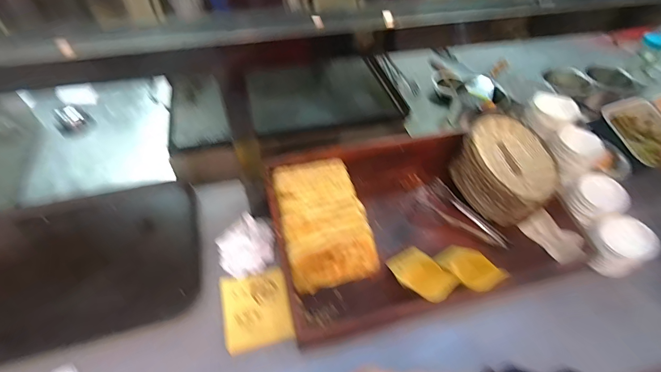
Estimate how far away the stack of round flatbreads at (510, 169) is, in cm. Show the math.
Endpoints: (470, 125), (547, 202)
Physical span: about 24.6 cm
Span in the image = sqrt((547 - 470)^2 + (202 - 125)^2) = 109 px
Focal length: about 350 px
Depth = focal length * physical span / span in the image = 350 * 24.6 / 109 = 79.0 cm
